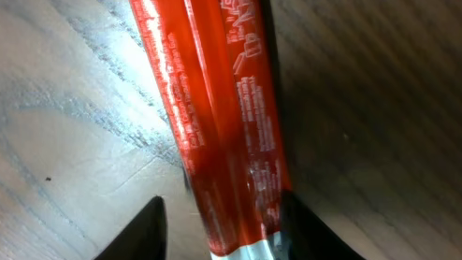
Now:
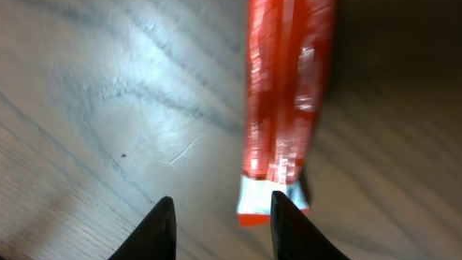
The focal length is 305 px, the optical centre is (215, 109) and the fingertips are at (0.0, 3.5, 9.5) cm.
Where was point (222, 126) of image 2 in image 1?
[170, 160]
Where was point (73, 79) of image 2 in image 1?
out of view
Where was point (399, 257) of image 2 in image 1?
out of view
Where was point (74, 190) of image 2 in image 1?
out of view
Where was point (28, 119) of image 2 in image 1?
out of view
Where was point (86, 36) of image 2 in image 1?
out of view
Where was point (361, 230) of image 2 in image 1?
out of view
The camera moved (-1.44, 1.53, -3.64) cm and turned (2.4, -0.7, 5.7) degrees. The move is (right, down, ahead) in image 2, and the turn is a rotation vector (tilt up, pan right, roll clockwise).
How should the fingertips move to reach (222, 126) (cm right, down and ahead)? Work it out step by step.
In image 1: (170, 160)
Lens distortion: small
Without the rotation = (170, 160) rotated by (-2.4, 0.7, -5.7) degrees = (179, 177)
Parallax in y = 177 − 126 = 51 px
Pixels from centre = 177 − 109 = 68 px
Depth = (focal length × move down − pixels from centre × move ahead) ÷ parallax = (305 × 1.53 − 68 × (-3.64)) ÷ 51 = (466.65 − (-247.52)) ÷ 51 = 714.17 ÷ 51 = 14.0 cm
Right of the camera = (x − centre x) × depth ÷ focal length = (222 − 215) × 14.0 ÷ 305 = 0.3 cm
Down from the camera = (y − centre y) × depth ÷ focal length = (126 − 109) × 14.0 ÷ 305 = 0.8 cm
From the fingertips = (right, down, depth) − fingertips = (0.3, 0.8, 14.0) − (0.0, 3.5, 9.5) = (0.3, -2.7, 4.5) cm
Between the fingers? no
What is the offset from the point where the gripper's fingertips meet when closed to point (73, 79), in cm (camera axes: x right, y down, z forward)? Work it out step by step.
In image 1: out of view, so can't triangulate
Depth ≈ 14.3 cm
Right of the camera = (x − centre x) × depth ÷ focal length = (73 − 215) × 14.3 ÷ 305 = -6.7 cm
Down from the camera = (y − centre y) × depth ÷ focal length = (79 − 109) × 14.3 ÷ 305 = -1.4 cm
From the fingertips = (right, down, depth) − fingertips = (-6.7, -1.4, 14.3) − (0.0, 3.5, 9.5) = (-6.7, -4.9, 4.8) cm
Between the fingers? no
